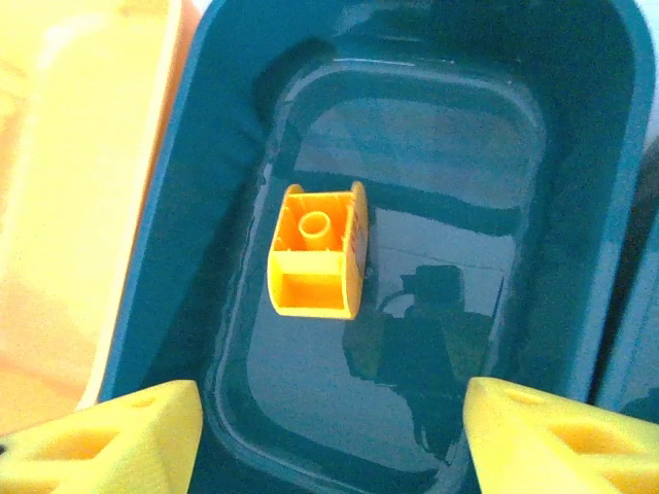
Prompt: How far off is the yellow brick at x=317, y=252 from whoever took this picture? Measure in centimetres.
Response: 15.8 centimetres

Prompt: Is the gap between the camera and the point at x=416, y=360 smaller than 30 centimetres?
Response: Yes

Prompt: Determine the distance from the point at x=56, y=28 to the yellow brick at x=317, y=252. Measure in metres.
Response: 0.239 metres

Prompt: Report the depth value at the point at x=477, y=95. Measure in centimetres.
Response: 19.5 centimetres

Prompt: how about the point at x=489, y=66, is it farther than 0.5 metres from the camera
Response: No

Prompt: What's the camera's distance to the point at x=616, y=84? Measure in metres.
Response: 0.130 metres

